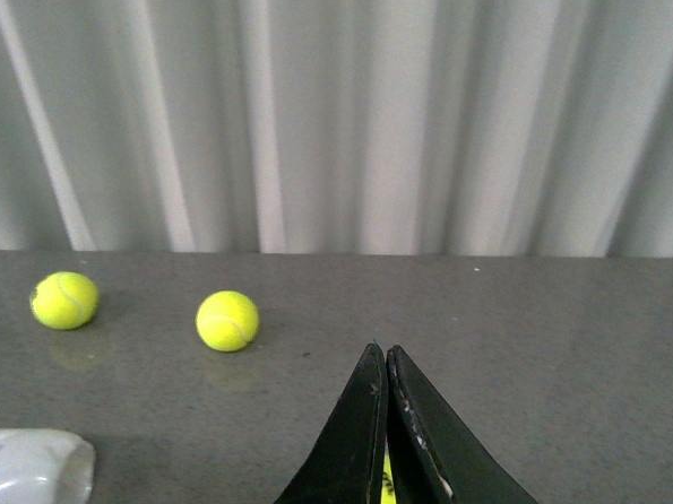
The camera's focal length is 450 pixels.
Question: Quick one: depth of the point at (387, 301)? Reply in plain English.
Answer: The range from the camera to the point at (387, 301) is 0.602 m.

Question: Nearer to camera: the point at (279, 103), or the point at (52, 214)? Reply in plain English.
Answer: In the comparison between the point at (279, 103) and the point at (52, 214), the closer to the camera is the point at (279, 103).

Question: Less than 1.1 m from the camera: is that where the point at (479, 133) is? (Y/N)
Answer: Y

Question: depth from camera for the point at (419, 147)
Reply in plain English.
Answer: By my estimate, the point at (419, 147) is 0.623 m from the camera.

